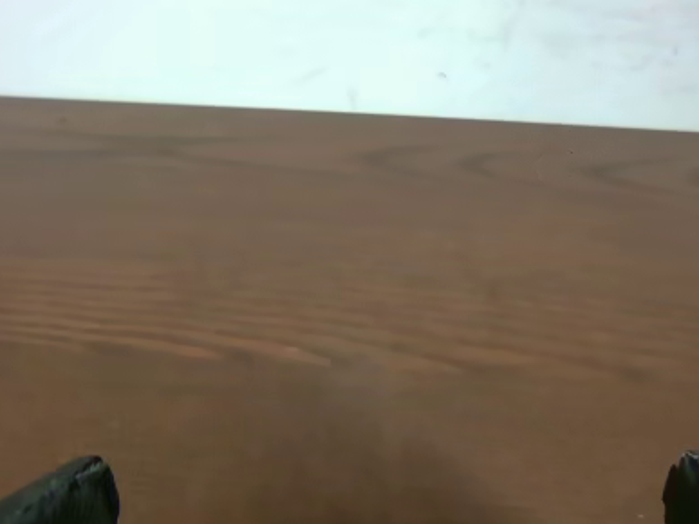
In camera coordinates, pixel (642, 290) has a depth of 373mm.
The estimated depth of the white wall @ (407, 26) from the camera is 555mm.
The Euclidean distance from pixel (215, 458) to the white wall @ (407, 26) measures 436mm.
